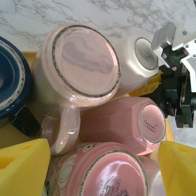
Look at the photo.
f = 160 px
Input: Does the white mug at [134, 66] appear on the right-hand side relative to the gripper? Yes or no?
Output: yes
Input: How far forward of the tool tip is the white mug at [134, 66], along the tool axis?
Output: 12.0cm
